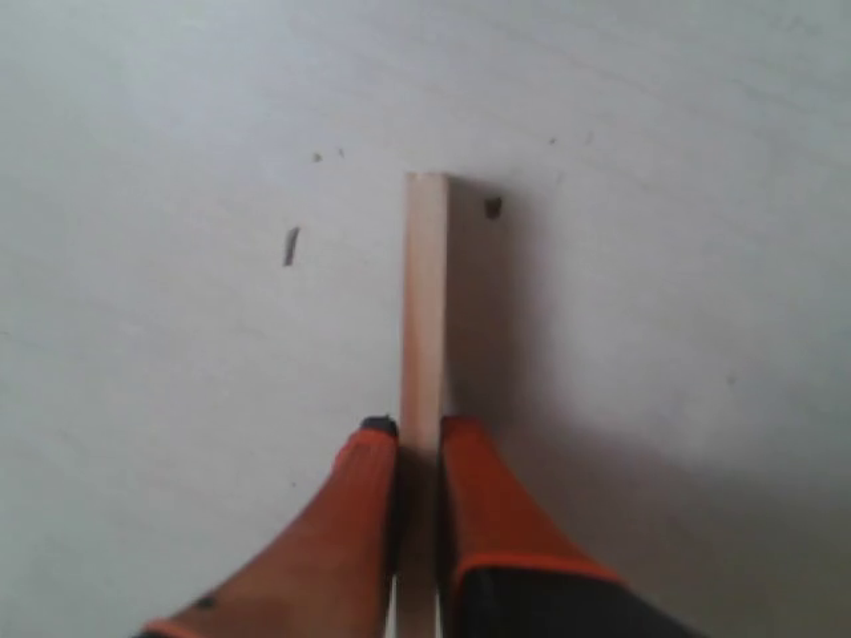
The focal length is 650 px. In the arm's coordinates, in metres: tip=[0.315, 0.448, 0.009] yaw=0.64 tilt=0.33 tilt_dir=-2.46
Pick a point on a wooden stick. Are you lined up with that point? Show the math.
Wooden stick: at (426, 305)
Where the gripper would land: (420, 466)
Offset right in the picture: about 0.002 m
Offset up in the picture: about 0.035 m
Picture right, in the arm's axes = (cos(yaw), sin(yaw)) = (cos(0.64), sin(0.64)) = (0.802, 0.597)
Picture up, in the arm's axes = (-sin(yaw), cos(yaw)) = (-0.597, 0.802)
Move = offset right * picture right + offset up * picture up = 0.002 * (0.802, 0.597) + 0.035 * (-0.597, 0.802) = (-0.019, 0.029) m
New position = tip + move = (0.315, 0.448) + (-0.019, 0.029) = (0.296, 0.477) m
Distance to move = sqrt((-0.019)^2 + 0.029^2) = 0.035 m
Lined up (within 0.02 m)? 0.035 >= 0.02, so no
